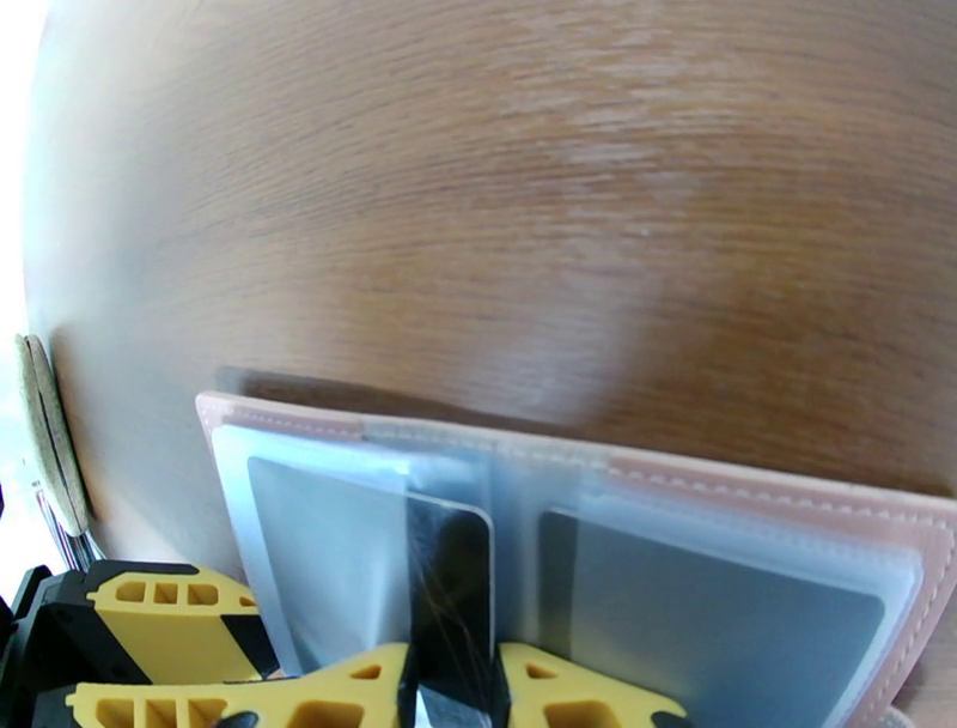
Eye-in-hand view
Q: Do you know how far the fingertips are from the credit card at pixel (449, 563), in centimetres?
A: 2.8 centimetres.
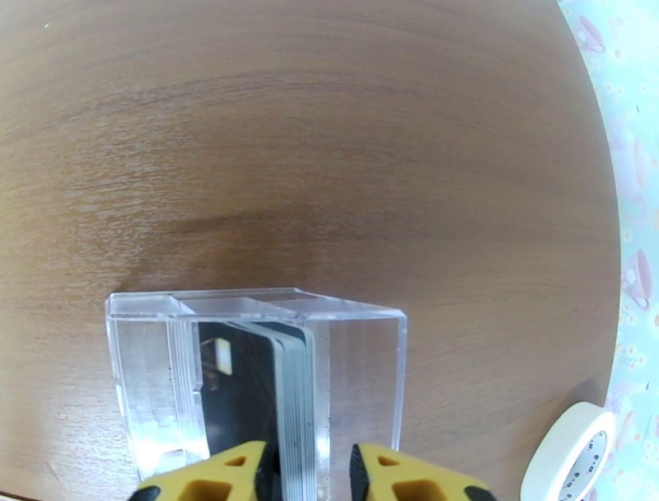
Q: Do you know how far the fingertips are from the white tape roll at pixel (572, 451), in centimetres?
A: 23.9 centimetres.
